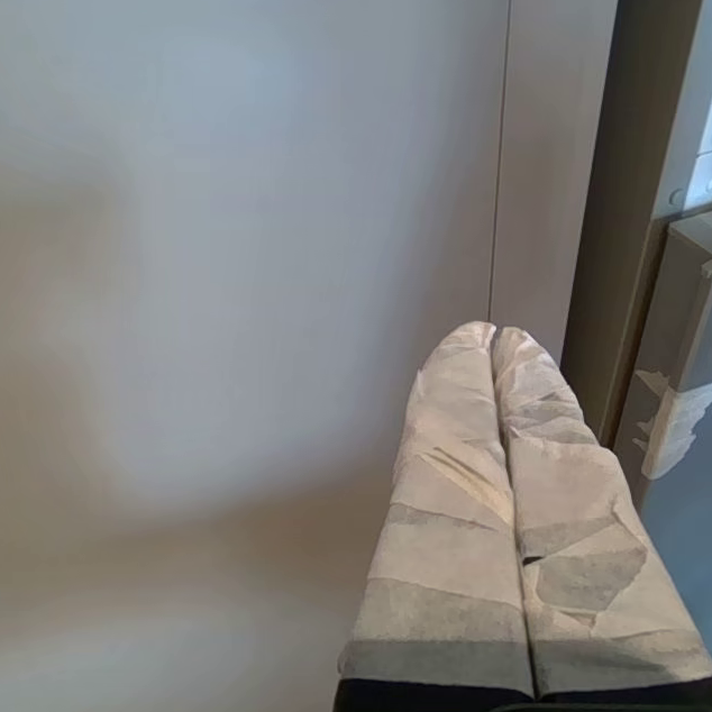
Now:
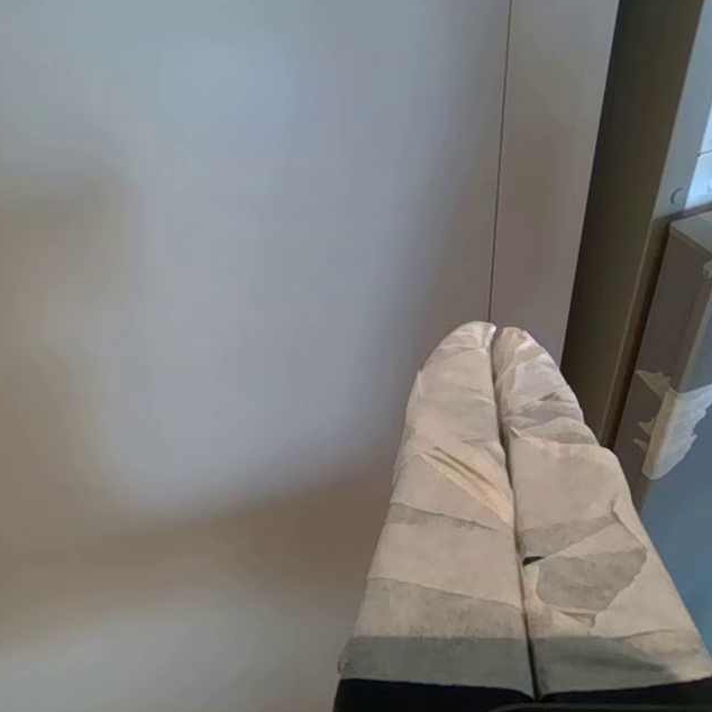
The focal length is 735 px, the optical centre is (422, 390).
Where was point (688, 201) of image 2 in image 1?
[687, 202]
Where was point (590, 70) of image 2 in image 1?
[588, 71]
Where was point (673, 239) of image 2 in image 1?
[672, 240]
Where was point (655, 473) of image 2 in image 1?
[654, 473]
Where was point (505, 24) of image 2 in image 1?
[504, 25]
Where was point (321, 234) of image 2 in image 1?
[321, 234]
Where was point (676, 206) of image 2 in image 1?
[675, 206]
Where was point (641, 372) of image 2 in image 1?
[640, 372]
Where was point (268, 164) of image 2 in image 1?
[268, 165]
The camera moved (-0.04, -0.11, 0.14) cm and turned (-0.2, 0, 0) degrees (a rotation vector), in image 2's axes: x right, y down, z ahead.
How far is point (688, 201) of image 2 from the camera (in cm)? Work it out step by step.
In image 1: (687, 202)
Lens distortion: small
With the camera's turn undone = (687, 202) rotated by (0.2, 0, 0) degrees = (687, 199)
Parallax in y = 199 − 201 = -2 px, too small to triangulate
Depth by eye ≈ 46.7 cm
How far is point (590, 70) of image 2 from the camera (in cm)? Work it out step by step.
In image 1: (588, 71)
Lens distortion: small
With the camera's turn undone = (588, 71) rotated by (0.2, 0, 0) degrees = (588, 68)
Parallax in x = 588 − 590 = -2 px, too small to triangulate
Depth by eye ≈ 39.1 cm
